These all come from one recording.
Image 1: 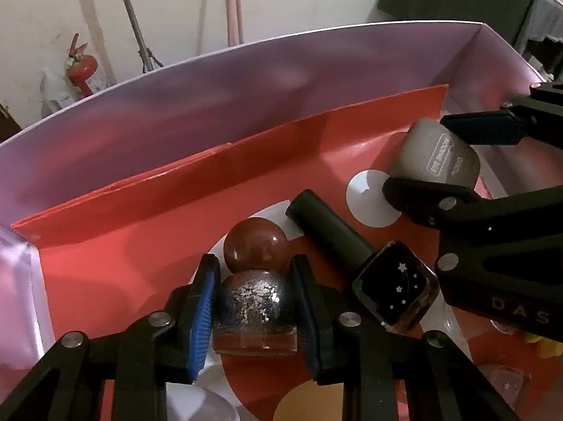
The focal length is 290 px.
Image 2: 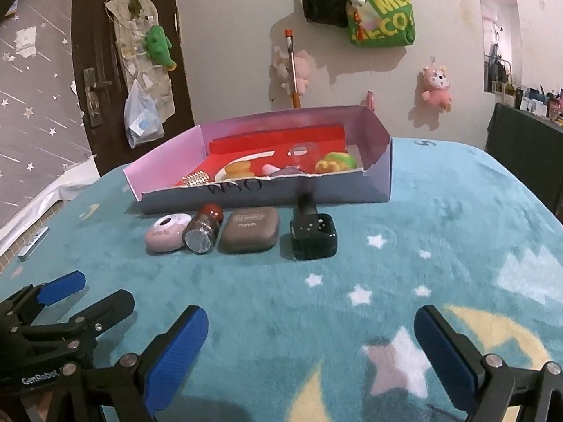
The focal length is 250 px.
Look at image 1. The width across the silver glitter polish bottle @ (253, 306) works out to 25 millimetres.
